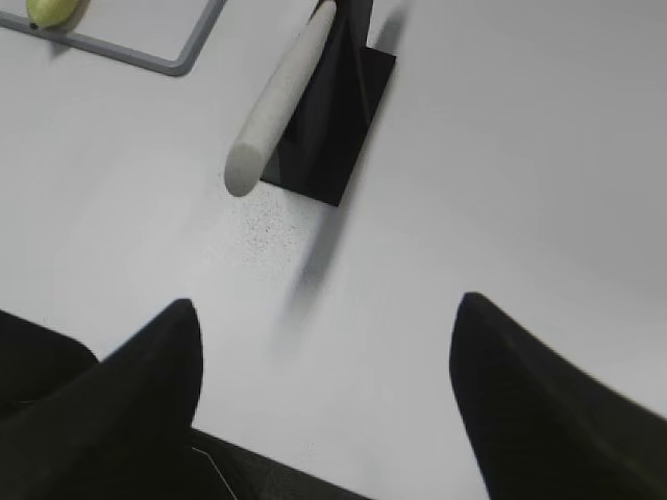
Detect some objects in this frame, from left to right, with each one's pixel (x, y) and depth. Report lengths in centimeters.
1. gray tray: [182, 65], 43.4 cm
2. white cylindrical roll: [268, 120], 25.9 cm
3. black metal stand: [316, 156], 39.4 cm

